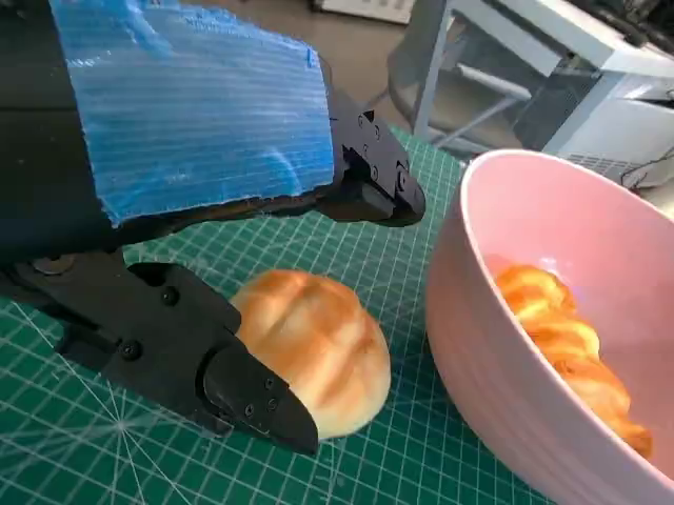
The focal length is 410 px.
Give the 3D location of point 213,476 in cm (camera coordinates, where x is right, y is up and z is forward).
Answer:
(-4.8, -8.6, 16.0)

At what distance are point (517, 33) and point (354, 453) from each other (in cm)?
137.2

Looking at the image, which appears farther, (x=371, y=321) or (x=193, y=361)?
(x=371, y=321)

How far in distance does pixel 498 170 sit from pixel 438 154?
0.197 meters

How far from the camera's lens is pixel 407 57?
1.231 m

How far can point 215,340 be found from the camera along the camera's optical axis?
0.089 meters

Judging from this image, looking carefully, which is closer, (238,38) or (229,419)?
(238,38)

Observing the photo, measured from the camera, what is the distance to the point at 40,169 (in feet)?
0.166

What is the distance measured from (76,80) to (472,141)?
4.242ft

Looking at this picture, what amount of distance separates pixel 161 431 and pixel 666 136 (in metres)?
2.205

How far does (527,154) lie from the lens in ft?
0.771

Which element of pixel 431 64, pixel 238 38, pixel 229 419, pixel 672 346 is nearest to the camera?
pixel 238 38

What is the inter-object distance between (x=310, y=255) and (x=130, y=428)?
136mm

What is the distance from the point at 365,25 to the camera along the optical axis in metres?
2.633

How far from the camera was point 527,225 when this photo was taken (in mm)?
261

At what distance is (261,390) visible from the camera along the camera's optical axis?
9.7 centimetres

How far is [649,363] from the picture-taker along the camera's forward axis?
237 millimetres

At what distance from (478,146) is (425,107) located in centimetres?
22.7

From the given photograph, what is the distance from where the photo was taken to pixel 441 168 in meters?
0.396

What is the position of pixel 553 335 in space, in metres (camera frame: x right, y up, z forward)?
(0.109, -0.040, 0.205)

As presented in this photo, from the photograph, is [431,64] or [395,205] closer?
[395,205]

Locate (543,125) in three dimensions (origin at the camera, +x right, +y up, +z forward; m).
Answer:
(0.740, 0.461, 1.457)

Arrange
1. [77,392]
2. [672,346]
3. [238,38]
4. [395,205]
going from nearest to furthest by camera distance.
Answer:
[238,38], [395,205], [77,392], [672,346]
